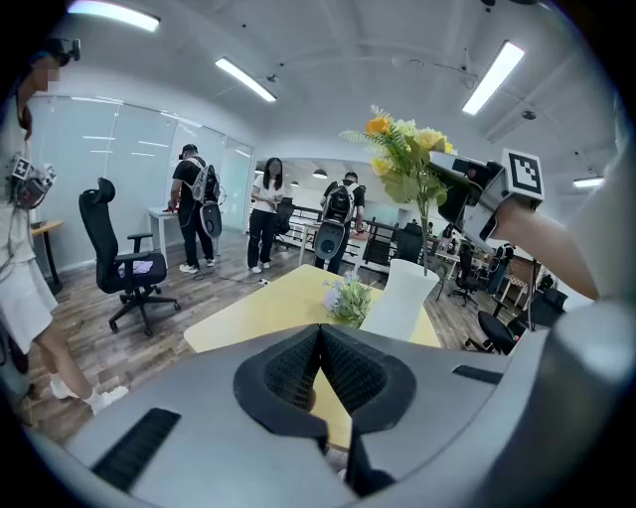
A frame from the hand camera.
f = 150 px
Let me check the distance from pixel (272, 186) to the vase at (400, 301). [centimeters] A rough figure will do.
230 centimeters
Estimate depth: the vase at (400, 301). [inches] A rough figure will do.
9 inches
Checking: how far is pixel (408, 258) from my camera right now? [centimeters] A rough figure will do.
266 centimeters
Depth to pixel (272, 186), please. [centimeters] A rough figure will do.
209 centimeters
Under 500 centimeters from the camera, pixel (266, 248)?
yes
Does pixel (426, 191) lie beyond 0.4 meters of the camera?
no
